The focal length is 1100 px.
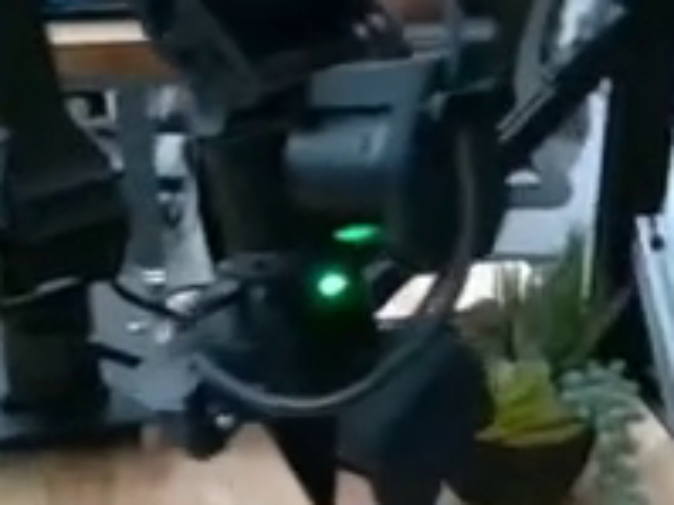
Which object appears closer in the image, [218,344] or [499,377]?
[218,344]

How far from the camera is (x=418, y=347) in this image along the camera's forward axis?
16.77 inches

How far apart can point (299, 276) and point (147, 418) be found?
0.244 meters

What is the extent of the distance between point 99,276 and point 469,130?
311 mm

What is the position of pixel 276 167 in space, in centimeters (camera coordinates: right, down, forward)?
(-2.3, -3.2, 44.8)

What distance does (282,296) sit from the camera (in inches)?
18.16

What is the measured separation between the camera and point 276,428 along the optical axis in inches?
21.27

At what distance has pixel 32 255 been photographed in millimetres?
622

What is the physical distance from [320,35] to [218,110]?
0.050 m

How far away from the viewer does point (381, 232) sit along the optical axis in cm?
40.6

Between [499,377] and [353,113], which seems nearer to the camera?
[353,113]

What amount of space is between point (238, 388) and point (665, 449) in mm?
317

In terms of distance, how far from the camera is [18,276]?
2.046 ft

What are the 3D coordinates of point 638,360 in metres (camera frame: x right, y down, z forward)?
(0.193, 0.069, 0.685)

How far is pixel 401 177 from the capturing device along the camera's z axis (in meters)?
0.394

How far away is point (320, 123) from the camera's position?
42.7 cm

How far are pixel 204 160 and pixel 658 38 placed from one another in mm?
312

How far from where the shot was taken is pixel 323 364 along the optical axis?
1.515ft

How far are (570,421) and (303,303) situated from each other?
0.182 meters

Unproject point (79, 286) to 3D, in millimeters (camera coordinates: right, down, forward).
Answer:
(-147, 22, 656)
